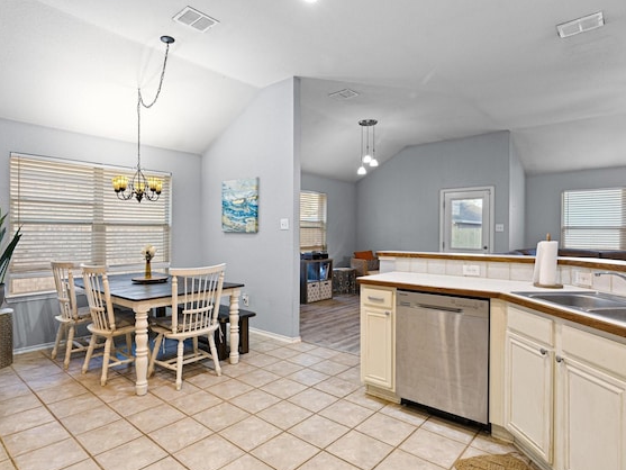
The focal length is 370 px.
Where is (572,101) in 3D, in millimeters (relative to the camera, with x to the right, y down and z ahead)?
(3492, -1794, 5122)

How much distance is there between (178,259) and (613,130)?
699cm

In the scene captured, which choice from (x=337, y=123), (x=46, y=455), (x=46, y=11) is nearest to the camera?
(x=46, y=455)

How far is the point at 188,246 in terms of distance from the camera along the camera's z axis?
17.8 feet

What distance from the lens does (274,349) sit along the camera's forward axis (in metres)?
4.04

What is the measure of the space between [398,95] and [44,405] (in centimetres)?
487

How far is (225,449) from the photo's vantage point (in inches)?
84.7

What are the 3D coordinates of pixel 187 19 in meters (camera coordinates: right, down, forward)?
(-1.06, -1.81, 3.09)

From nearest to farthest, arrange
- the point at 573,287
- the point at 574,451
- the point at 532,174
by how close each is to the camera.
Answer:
1. the point at 574,451
2. the point at 573,287
3. the point at 532,174

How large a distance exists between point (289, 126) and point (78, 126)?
243cm

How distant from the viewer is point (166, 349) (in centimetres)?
392

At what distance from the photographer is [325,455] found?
6.92ft

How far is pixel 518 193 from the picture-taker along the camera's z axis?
7100 mm

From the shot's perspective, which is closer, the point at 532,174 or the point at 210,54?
the point at 210,54

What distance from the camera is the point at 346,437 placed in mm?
2300

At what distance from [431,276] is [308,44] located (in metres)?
2.41

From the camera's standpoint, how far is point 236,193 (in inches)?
193

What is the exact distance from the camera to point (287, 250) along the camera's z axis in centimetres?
432

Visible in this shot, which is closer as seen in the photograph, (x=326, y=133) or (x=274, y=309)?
(x=274, y=309)

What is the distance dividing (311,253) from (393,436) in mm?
4794

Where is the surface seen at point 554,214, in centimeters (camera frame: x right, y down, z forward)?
(483, -42, 762)

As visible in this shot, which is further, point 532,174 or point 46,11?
point 532,174

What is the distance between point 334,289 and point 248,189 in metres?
3.67
